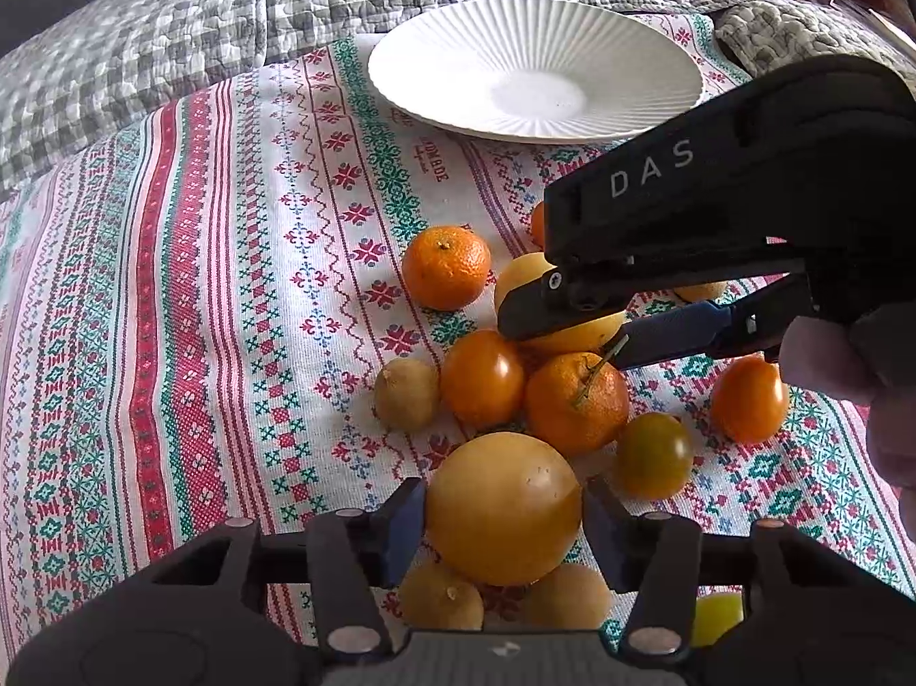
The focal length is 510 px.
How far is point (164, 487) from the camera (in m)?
0.17
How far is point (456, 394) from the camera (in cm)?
18.0
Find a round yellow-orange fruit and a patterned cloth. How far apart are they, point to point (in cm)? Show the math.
Round yellow-orange fruit: pixel (504, 498), depth ≈ 14.4 cm
Patterned cloth: pixel (192, 307), depth ≈ 20.8 cm
Gap across the image ≈ 16.3 cm
Depth gap = 20.8 − 14.4 = 6.4 cm
Total distance = √(gap across the image² + depth gap²) = √(16.3² + 6.4²) = 17.5 cm
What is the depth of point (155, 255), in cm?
22.3
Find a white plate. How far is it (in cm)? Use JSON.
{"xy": [526, 69], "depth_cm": 31.5}
